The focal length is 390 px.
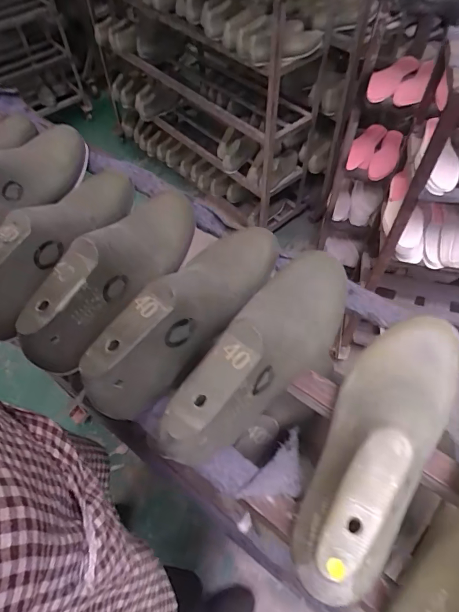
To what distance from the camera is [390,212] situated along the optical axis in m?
1.120

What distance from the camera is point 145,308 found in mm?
341

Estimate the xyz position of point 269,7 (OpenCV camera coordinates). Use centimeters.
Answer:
(13.1, -98.6, 130.4)

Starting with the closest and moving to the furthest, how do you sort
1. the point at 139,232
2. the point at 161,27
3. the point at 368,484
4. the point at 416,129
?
the point at 368,484 < the point at 139,232 < the point at 416,129 < the point at 161,27

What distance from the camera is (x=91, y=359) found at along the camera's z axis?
0.320m

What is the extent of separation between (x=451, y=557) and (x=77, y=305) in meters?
0.350

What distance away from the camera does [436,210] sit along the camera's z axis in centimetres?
110.3

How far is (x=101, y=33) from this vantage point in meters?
1.832

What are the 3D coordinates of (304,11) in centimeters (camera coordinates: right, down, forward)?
(23.8, -93.3, 125.1)

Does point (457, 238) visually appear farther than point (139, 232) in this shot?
Yes

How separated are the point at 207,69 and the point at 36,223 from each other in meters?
1.830

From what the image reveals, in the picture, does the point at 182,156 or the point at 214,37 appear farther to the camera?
the point at 182,156

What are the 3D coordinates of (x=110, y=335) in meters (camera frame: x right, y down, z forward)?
(-0.099, 0.025, 0.330)

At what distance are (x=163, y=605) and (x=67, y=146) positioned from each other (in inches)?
26.80

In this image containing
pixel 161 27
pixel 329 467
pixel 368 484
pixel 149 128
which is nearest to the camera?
pixel 368 484

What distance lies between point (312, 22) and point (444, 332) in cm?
128.1

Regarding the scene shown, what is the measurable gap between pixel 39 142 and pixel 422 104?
3.196 feet

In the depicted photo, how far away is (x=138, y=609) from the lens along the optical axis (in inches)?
19.98

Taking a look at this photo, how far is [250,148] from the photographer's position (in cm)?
167.1

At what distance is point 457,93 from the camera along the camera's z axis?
2.384 feet

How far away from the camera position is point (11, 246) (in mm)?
384

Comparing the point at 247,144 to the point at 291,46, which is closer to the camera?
the point at 291,46
